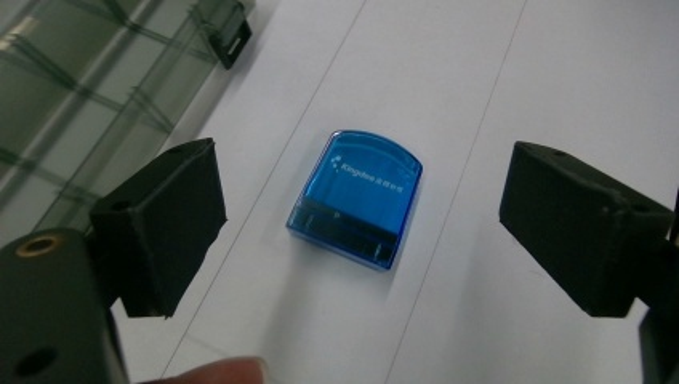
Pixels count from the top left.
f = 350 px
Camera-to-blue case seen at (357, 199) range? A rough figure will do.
0.16m.
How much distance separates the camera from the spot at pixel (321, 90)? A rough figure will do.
0.20m.
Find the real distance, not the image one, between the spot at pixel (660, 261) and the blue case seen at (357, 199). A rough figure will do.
0.11m.
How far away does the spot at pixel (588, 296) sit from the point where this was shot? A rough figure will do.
0.07m.
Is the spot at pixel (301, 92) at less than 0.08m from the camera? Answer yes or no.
No.
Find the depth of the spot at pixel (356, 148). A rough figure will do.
0.17m.
